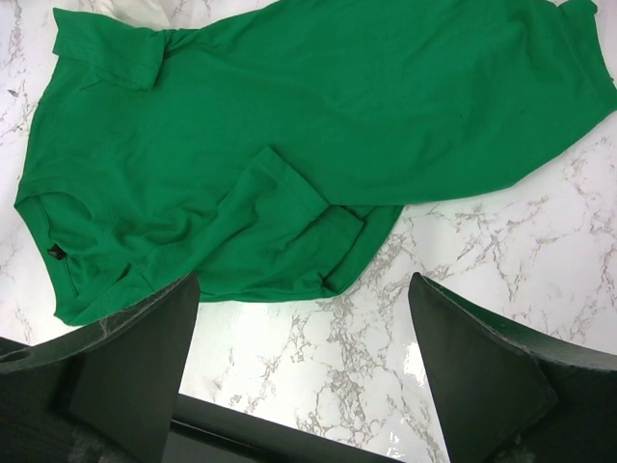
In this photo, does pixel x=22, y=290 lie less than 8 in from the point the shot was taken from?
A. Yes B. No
B

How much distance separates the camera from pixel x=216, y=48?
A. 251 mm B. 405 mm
B

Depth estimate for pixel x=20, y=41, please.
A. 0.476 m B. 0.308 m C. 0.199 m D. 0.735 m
A

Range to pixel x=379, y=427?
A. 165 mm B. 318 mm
B

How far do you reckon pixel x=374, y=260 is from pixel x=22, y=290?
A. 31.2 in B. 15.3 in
B

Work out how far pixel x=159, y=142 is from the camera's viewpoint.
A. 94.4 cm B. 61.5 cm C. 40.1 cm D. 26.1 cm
C

